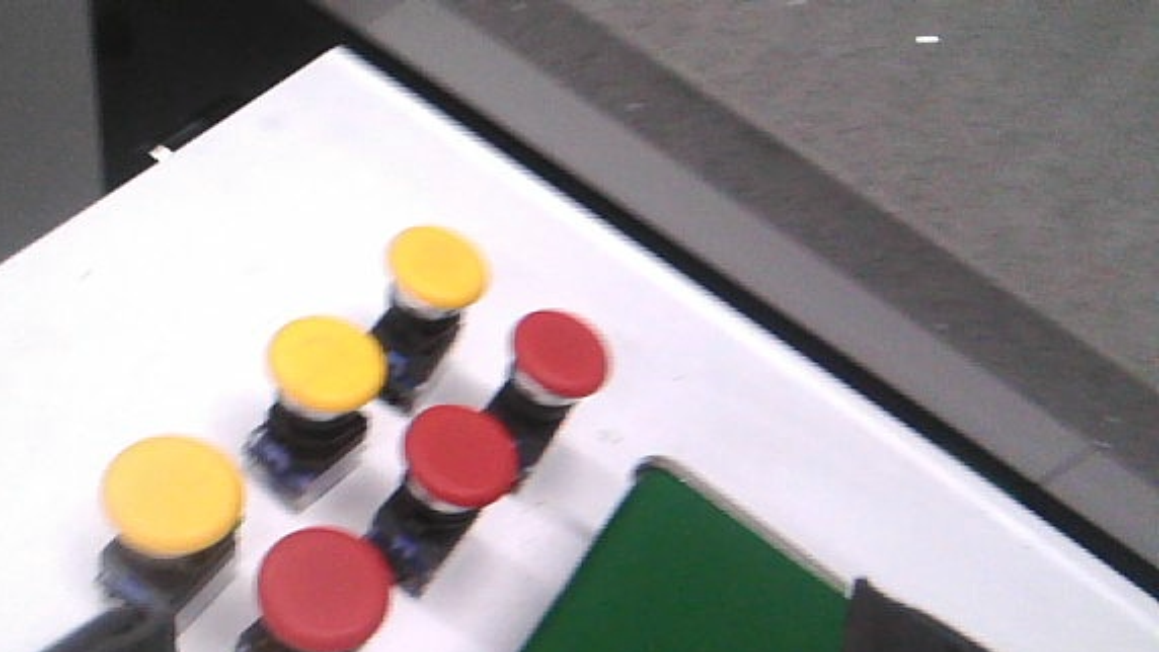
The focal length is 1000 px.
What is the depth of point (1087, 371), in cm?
42.3
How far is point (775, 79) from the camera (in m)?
0.452
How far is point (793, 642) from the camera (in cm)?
32.6
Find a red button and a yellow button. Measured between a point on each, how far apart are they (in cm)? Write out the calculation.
Red button: pixel (323, 578), depth ≈ 28.3 cm
Yellow button: pixel (171, 491), depth ≈ 28.3 cm
Offset across the image ≈ 4.9 cm
Depth offset = 28.3 - 28.3 = 0.0 cm
Total distance = sqrt(offset across the image^2 + depth offset^2) = sqrt(4.9^2 + 0.0^2) = 4.9 cm
